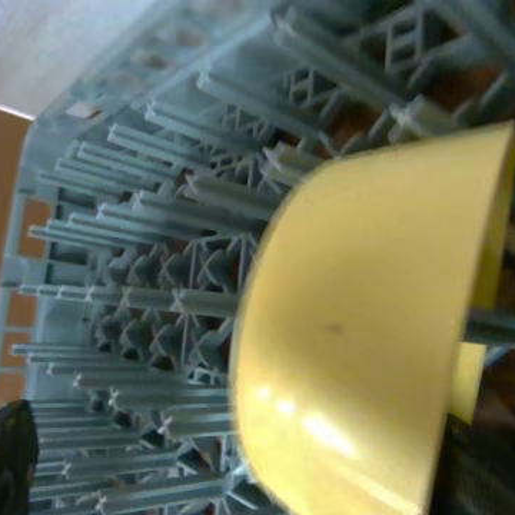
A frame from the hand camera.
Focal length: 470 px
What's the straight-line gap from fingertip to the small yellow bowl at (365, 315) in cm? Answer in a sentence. The gap from the gripper tips to the small yellow bowl is around 3.7 cm.
